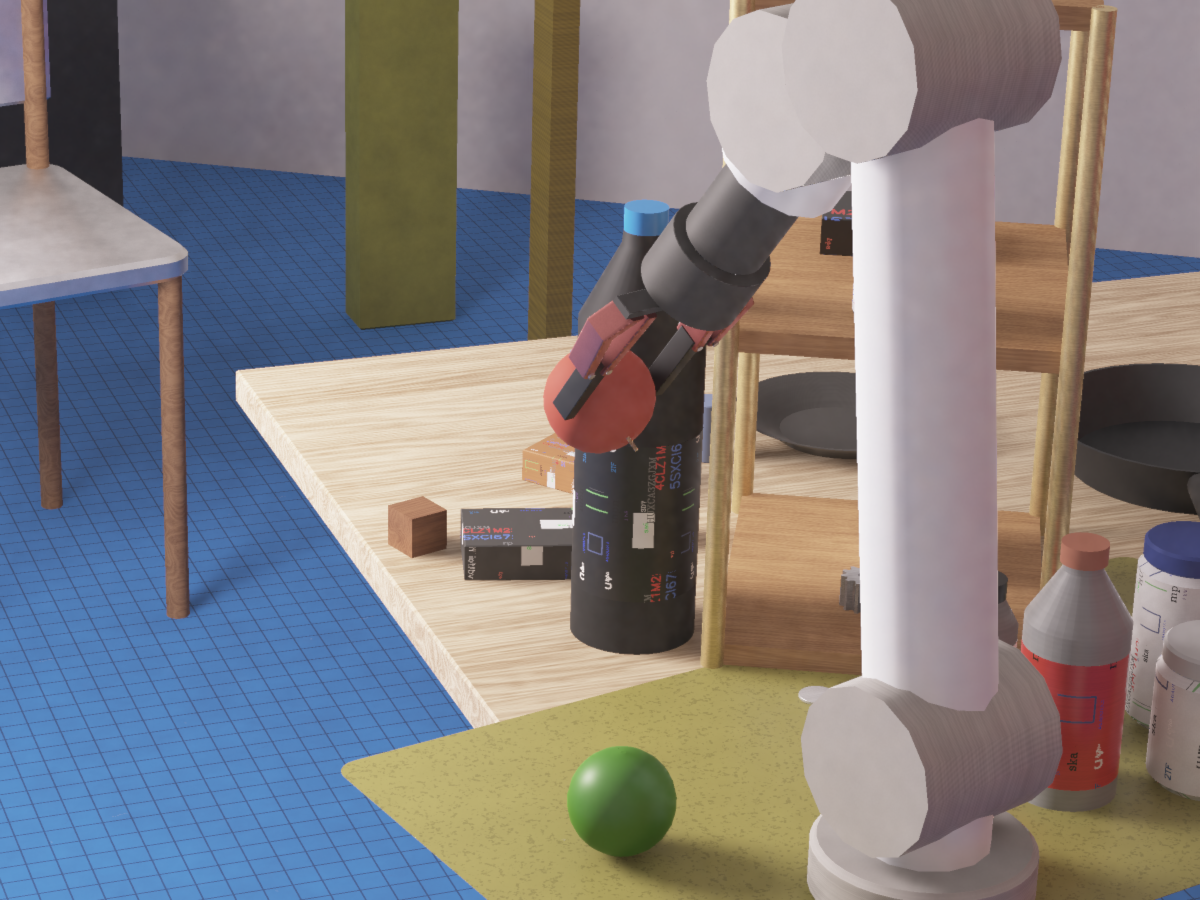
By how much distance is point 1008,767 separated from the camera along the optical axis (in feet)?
5.922

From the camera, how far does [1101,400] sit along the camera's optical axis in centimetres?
257.7

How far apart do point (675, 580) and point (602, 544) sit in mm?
58

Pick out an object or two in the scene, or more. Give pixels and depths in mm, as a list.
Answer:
- box (516, 543): 2262 mm

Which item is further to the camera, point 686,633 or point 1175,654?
point 686,633

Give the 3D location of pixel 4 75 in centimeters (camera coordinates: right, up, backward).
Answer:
(-73.0, 45.9, -382.4)

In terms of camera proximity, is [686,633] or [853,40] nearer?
[853,40]

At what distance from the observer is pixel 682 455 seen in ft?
6.944

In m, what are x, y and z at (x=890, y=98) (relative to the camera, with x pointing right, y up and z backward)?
(0.155, 0.187, -1.661)

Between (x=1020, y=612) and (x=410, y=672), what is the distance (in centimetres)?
153.1

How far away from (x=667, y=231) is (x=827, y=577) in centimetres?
43.9

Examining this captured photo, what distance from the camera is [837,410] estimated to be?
2.592 metres

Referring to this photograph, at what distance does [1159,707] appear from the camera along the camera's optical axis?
198.3cm

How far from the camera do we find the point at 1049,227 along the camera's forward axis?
2.281 m

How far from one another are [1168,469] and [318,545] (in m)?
1.774

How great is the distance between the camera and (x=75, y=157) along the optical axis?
15.599 ft

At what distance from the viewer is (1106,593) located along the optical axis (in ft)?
6.341

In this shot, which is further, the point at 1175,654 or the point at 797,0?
the point at 1175,654
